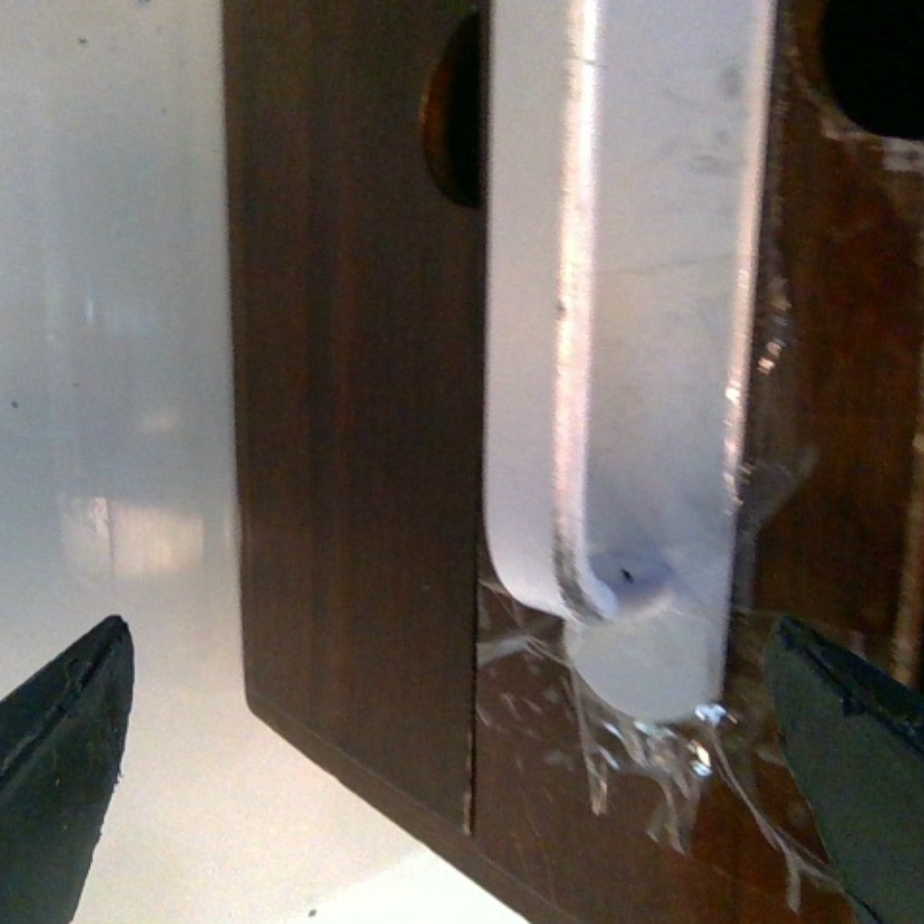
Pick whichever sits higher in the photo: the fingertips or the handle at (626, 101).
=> the handle at (626, 101)
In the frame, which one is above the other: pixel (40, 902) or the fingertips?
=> the fingertips
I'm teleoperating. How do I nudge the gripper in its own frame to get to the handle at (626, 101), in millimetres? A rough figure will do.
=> right by 28 millimetres, then up by 61 millimetres, then forward by 48 millimetres
